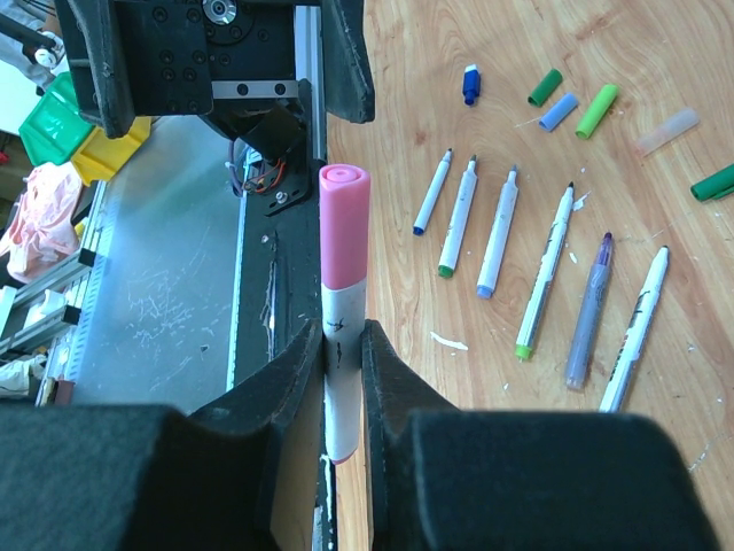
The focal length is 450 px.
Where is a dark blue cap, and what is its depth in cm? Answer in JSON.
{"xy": [470, 84], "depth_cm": 41.0}
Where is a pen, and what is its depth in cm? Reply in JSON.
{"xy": [342, 333], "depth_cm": 12.6}
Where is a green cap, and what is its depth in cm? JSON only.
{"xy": [545, 86], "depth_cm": 36.5}
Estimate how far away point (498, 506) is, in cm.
3.0
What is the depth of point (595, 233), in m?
0.30
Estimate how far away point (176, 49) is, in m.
0.21
